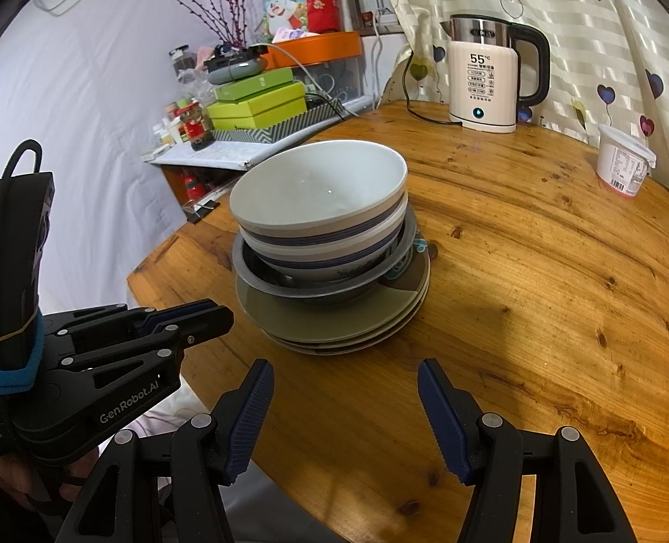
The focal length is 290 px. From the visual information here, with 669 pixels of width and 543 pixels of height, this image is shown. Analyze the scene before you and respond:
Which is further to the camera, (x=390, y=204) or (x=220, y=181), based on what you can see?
(x=220, y=181)

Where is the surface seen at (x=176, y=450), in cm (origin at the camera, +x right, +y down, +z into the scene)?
(-4.3, 4.7, 5.6)

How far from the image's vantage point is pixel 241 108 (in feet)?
1.736

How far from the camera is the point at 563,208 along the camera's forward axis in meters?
0.256

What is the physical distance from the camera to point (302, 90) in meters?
0.564

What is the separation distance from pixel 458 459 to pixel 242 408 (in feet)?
0.225

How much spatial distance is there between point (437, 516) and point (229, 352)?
190 mm

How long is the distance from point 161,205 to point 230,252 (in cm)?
97.3

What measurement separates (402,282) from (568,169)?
39.7cm

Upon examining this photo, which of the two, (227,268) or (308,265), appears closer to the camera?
(308,265)

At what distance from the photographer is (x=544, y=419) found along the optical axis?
0.126 metres

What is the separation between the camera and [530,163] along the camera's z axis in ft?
1.108

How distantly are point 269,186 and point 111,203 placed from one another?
3.471ft

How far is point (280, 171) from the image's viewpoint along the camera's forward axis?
0.660 ft

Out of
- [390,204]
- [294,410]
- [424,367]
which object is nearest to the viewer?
[424,367]

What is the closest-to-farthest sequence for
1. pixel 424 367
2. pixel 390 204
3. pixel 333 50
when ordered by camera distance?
pixel 424 367 < pixel 390 204 < pixel 333 50

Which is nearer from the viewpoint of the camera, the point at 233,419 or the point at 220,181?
the point at 233,419

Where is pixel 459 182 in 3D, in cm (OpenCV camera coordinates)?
(15.4, -11.4, 31.8)

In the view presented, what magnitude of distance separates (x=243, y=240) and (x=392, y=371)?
140 mm

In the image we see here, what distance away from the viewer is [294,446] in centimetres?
15.2

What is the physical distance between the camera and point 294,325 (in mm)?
177

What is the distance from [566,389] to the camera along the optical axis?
0.437 ft

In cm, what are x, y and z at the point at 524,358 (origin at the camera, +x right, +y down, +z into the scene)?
(13.2, 5.9, 15.9)
